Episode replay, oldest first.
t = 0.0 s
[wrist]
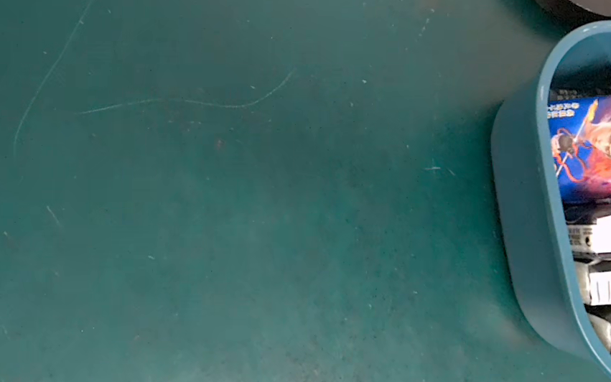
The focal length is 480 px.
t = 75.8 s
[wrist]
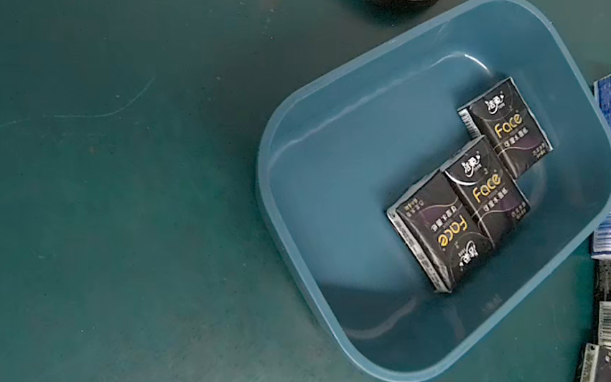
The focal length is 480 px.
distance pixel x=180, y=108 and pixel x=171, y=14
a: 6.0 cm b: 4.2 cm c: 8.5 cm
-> a
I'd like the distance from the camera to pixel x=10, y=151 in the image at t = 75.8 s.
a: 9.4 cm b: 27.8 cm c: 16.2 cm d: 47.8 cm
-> b
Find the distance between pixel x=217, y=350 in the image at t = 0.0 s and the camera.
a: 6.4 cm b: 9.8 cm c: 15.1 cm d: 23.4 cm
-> d
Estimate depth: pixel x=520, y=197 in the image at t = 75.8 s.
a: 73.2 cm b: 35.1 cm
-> b
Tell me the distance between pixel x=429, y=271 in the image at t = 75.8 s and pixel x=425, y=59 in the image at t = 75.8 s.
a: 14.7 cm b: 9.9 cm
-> a
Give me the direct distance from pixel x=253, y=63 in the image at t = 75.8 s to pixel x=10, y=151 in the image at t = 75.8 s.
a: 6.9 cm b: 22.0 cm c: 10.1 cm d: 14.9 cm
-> d
